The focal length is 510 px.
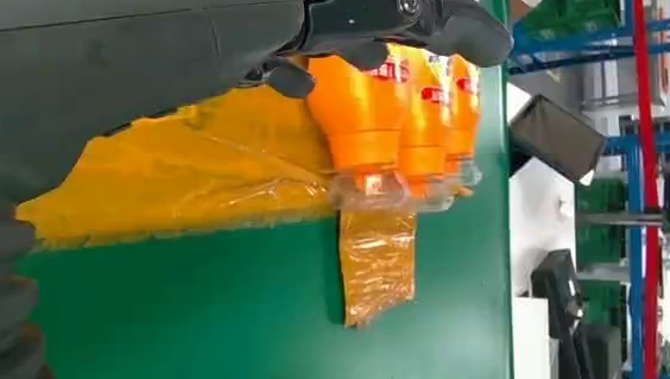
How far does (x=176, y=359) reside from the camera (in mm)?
308

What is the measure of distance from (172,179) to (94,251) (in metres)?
0.059

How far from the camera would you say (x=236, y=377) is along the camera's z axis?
346 mm

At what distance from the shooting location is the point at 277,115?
37.4cm

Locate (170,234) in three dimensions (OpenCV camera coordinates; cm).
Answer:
(-9.6, 2.7, 30.8)

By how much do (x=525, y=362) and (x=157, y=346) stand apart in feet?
2.251

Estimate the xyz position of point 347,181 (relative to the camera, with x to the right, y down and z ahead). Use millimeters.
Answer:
(10, -6, 394)

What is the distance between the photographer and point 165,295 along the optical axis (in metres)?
0.303

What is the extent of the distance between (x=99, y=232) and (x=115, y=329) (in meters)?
0.053

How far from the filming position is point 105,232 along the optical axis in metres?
0.275

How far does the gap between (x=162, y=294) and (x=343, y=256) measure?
0.175 m

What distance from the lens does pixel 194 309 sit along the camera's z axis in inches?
12.59

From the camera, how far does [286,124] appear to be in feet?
1.251

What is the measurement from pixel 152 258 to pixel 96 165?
61mm

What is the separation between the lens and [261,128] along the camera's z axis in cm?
36.3

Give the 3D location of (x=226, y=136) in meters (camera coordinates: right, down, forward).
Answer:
(-0.070, -0.035, 0.338)

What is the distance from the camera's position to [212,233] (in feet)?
1.090

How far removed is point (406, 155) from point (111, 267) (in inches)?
9.48
